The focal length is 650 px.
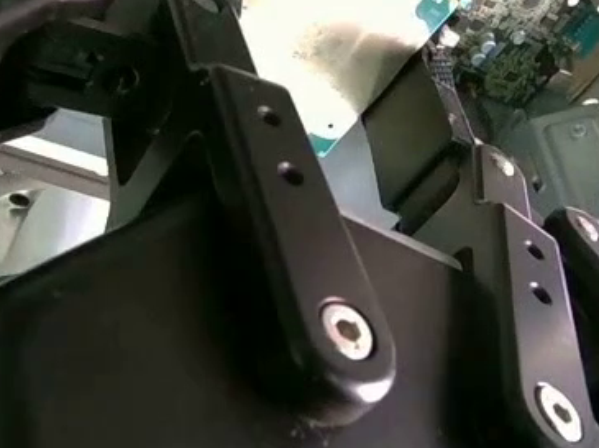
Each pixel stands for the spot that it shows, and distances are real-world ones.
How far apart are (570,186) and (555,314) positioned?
225 mm

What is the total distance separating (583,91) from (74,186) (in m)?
0.262

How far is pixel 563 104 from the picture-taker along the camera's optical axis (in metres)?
0.353

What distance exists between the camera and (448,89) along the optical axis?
0.490ft

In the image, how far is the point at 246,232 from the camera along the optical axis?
0.076m

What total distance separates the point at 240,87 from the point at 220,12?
1.22 inches

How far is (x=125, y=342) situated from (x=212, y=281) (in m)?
0.014

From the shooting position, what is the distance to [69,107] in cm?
10.6

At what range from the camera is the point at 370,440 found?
71 millimetres

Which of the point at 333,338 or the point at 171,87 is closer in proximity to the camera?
the point at 333,338

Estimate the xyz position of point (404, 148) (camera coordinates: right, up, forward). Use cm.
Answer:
(2.4, 1.7, 14.9)

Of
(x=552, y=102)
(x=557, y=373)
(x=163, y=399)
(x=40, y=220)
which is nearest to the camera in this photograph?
(x=163, y=399)

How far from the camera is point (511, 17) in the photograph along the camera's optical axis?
34.1 centimetres

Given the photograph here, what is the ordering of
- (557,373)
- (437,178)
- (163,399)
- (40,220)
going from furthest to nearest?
(40,220) > (437,178) > (557,373) > (163,399)

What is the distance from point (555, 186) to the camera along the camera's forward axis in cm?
30.6

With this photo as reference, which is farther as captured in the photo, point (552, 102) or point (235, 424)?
point (552, 102)

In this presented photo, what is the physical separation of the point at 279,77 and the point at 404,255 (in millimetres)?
69

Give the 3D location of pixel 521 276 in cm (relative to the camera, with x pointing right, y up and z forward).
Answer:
(3.2, -0.8, 9.8)

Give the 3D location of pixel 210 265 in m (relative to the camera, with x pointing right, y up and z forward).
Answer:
(-0.010, -0.005, 0.077)

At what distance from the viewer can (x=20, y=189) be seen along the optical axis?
1.403ft

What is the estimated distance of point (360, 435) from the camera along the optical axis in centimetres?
7.1

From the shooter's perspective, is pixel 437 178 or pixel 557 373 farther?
pixel 437 178

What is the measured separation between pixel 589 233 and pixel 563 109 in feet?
0.814
